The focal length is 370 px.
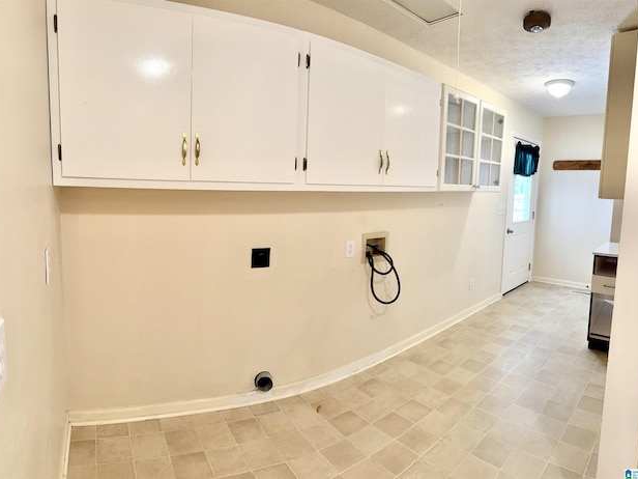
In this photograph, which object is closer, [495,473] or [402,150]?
[495,473]

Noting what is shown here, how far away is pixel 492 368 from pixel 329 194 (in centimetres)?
196

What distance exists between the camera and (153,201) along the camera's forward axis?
79.0 inches

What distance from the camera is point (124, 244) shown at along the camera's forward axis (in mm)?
1978

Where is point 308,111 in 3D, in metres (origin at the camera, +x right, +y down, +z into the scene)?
(-0.06, -0.72, 2.09)

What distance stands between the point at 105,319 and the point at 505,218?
471 centimetres

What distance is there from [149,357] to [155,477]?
0.61m

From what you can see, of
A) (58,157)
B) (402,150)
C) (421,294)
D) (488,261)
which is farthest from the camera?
(488,261)

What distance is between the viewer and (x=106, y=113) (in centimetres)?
159

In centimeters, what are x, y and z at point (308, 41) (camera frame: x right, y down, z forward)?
(-6, -109, 205)

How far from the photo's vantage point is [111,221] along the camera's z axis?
1.94m

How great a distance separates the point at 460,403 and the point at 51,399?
231 cm

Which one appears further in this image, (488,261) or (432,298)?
(488,261)

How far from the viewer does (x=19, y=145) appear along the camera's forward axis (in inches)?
39.5

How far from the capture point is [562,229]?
5.77 meters

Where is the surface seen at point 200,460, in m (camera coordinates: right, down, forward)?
(-0.60, 1.11, 1.87)

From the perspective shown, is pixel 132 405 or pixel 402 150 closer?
pixel 132 405

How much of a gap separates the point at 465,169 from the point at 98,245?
3021 millimetres

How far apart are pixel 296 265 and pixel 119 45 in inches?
59.8

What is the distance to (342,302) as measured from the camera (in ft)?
9.07

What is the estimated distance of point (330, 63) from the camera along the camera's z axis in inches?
84.7

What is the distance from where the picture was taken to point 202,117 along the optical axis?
1.77m

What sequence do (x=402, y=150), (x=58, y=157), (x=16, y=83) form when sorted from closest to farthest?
(x=16, y=83)
(x=58, y=157)
(x=402, y=150)
